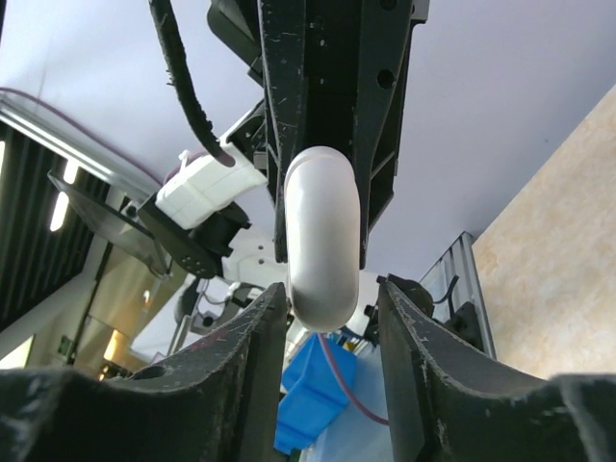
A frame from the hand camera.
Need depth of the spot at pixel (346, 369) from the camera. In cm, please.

87.4 cm

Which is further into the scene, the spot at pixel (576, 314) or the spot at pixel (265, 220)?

The spot at pixel (265, 220)

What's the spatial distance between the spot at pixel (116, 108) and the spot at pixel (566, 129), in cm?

80.4 cm

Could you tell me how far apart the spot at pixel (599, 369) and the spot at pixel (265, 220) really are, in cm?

61.5 cm

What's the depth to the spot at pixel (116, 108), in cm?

82.0 cm

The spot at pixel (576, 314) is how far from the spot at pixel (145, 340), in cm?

396.2 cm

